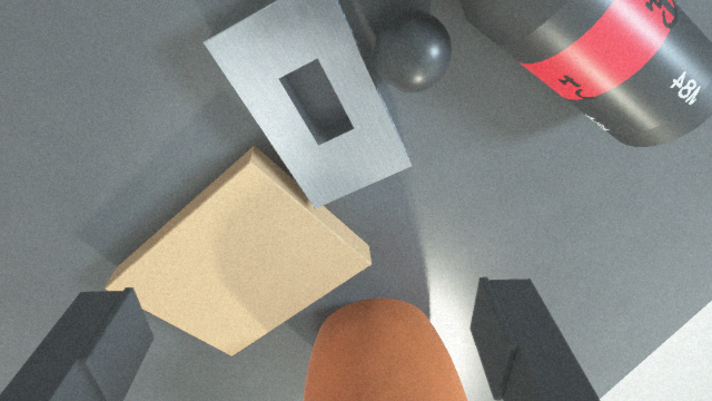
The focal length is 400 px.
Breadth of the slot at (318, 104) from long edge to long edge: 2 cm
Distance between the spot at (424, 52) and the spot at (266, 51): 8 cm
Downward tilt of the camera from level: 55°
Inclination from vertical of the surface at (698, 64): 62°
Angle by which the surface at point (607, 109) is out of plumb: 41°
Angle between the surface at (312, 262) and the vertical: 90°
